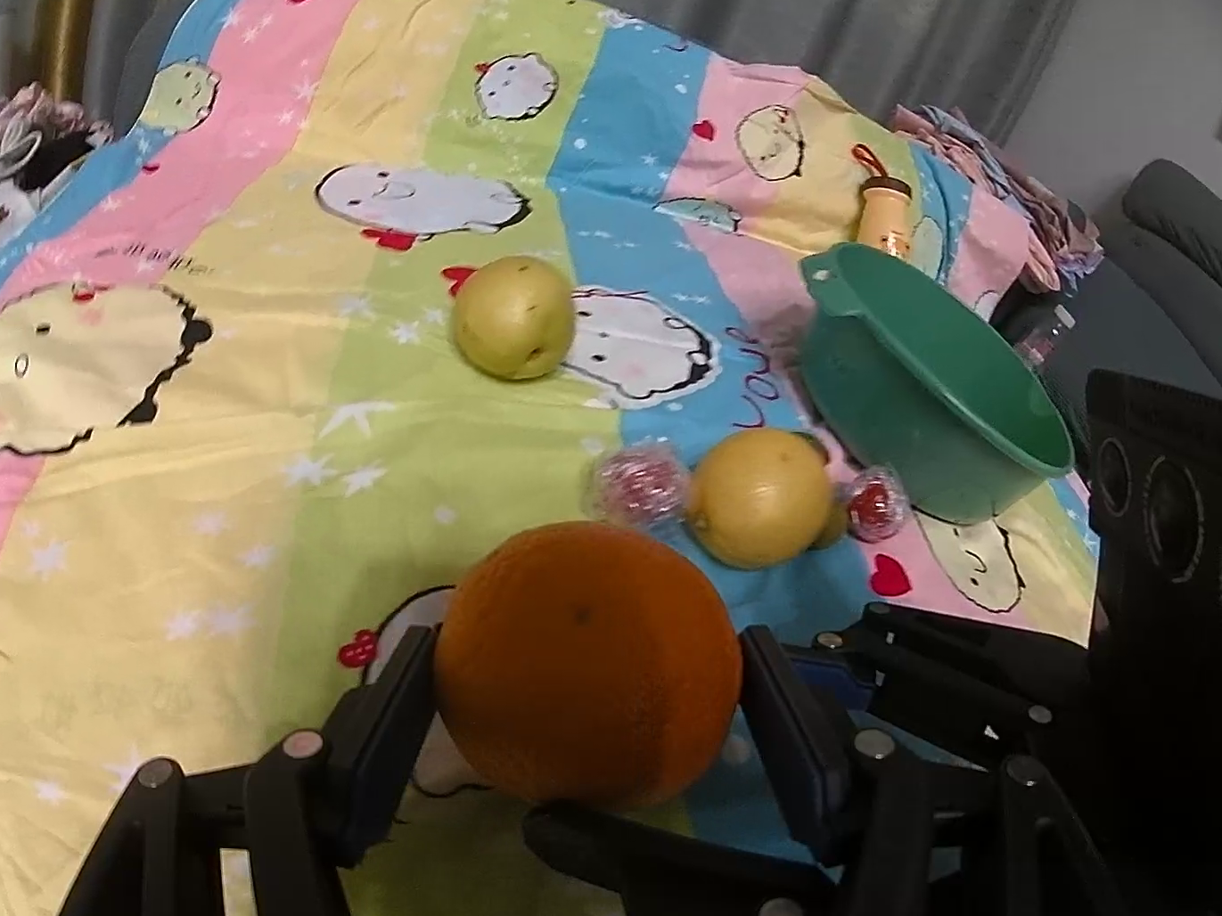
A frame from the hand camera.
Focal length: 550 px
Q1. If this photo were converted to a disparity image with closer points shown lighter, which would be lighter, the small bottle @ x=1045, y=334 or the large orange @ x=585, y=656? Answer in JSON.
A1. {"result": "the large orange"}

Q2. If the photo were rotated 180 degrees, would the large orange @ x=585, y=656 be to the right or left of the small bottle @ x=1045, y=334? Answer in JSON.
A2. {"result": "right"}

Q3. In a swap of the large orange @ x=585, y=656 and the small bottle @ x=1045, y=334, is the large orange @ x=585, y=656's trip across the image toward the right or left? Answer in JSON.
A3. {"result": "right"}

